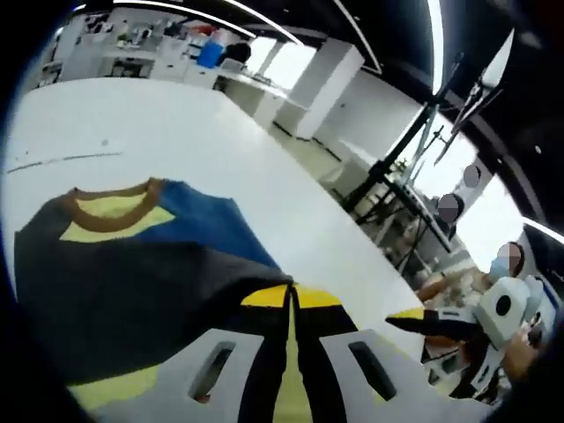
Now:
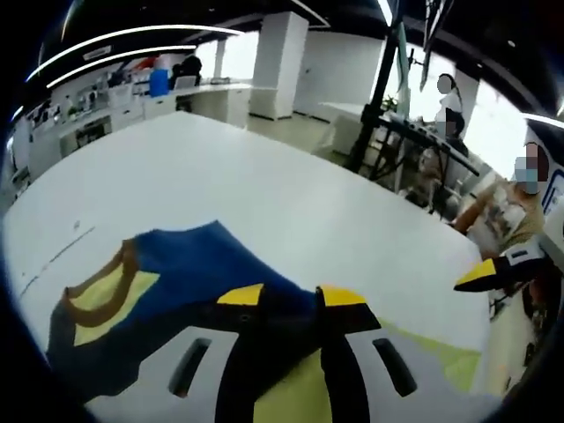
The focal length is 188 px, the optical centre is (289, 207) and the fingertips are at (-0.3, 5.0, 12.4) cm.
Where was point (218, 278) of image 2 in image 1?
[224, 239]
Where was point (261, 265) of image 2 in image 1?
[263, 250]
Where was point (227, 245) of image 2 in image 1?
[239, 222]
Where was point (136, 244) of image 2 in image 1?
[162, 185]
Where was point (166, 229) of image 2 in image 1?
[192, 186]
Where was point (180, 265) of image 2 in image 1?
[195, 217]
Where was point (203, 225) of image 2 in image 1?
[221, 197]
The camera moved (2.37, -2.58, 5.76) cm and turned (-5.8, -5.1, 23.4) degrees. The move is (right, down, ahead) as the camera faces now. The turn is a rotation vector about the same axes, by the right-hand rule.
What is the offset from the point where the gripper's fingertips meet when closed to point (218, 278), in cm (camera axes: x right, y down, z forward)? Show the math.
Match in image 1: (224, 239)
Lens distortion: too large to triangulate
Estimated depth ≈ 15.3 cm
Right of the camera ≈ -6.5 cm
Down from the camera ≈ 6.4 cm
From the fingertips = (right, down, depth) − fingertips = (-6.5, 6.4, 15.3) − (-0.3, 5.0, 12.4) = (-6.2, 1.4, 2.9) cm
Between the fingers? no
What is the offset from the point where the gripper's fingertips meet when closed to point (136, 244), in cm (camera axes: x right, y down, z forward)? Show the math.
Match in image 1: (162, 185)
Lens distortion: too large to triangulate
Estimated depth ≈ 15.2 cm
Right of the camera ≈ -16.8 cm
Down from the camera ≈ 4.1 cm
From the fingertips = (right, down, depth) − fingertips = (-16.8, 4.1, 15.2) − (-0.3, 5.0, 12.4) = (-16.5, -0.9, 2.8) cm
Between the fingers? no
